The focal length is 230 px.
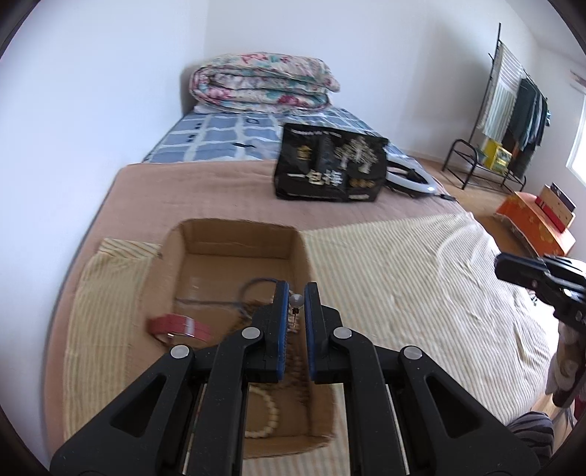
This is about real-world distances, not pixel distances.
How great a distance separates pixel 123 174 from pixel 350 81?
5.253 feet

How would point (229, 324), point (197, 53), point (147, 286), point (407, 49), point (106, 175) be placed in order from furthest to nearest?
1. point (407, 49)
2. point (197, 53)
3. point (106, 175)
4. point (229, 324)
5. point (147, 286)

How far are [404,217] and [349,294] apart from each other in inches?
10.76

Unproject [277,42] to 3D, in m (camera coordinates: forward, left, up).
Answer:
(1.090, 0.107, 1.281)

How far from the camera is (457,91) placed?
4.604 ft

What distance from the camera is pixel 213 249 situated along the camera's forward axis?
1.026ft

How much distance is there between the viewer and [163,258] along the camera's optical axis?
242mm

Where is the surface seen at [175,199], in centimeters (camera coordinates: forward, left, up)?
(41.0, 23.5, 7.6)

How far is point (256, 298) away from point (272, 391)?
0.12 m

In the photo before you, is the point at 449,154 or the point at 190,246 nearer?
the point at 190,246

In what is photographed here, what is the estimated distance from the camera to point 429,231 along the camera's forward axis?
448mm

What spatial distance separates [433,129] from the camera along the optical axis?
1.70 metres

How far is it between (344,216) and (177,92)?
3.054 ft

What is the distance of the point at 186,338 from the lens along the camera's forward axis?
0.690ft

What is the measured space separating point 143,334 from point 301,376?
168mm

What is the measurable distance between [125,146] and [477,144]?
2.56 m

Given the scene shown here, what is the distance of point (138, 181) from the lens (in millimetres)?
423

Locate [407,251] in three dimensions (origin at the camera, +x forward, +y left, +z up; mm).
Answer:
(391, -213, -26)

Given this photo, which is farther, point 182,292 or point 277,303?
point 182,292

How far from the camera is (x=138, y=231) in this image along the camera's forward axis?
33.1 centimetres

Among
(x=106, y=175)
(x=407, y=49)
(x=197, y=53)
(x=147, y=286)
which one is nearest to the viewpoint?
(x=147, y=286)

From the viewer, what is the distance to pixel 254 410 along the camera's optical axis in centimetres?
17.9

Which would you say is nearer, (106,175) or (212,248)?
(212,248)
